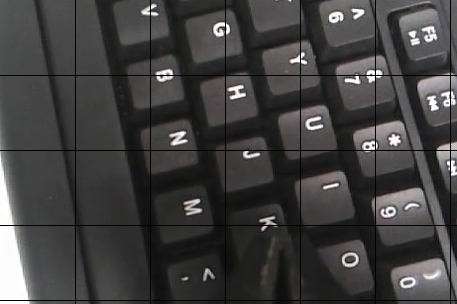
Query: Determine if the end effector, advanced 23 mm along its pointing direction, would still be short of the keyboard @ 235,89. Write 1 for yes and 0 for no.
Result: 1
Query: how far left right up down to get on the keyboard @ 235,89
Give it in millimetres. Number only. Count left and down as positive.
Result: (+12, -45)
